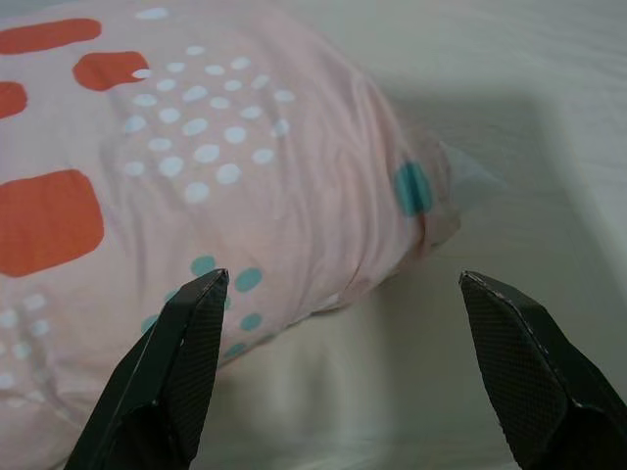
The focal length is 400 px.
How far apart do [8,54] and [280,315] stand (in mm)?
259

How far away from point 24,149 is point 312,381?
0.243 meters

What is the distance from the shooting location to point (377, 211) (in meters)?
0.258

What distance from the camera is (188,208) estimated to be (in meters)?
0.233

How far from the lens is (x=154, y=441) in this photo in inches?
2.66

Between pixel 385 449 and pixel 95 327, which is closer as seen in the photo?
pixel 95 327

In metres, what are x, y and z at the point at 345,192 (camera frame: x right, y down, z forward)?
(0.020, -0.025, 0.254)

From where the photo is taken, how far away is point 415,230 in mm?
263

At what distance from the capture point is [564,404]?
65 mm

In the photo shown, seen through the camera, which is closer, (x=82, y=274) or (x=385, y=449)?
(x=82, y=274)

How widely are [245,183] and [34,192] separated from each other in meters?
0.116

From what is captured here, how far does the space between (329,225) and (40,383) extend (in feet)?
0.585

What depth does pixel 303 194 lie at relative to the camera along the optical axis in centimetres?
24.8

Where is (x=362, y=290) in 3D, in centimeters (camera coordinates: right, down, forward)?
(3.4, 4.2, 28.0)

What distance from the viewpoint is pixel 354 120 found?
0.268m

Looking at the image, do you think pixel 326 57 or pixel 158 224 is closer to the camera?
pixel 158 224

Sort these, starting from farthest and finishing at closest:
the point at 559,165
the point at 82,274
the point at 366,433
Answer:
the point at 559,165 → the point at 366,433 → the point at 82,274

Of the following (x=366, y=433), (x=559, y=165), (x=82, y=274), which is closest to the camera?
(x=82, y=274)

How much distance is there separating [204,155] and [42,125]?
0.099 metres

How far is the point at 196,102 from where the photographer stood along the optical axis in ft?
0.859

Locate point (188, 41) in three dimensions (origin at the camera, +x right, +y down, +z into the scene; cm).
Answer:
(-9.5, -14.3, 29.7)

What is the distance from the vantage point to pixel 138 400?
6.4cm

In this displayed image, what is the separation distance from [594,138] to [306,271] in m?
0.471
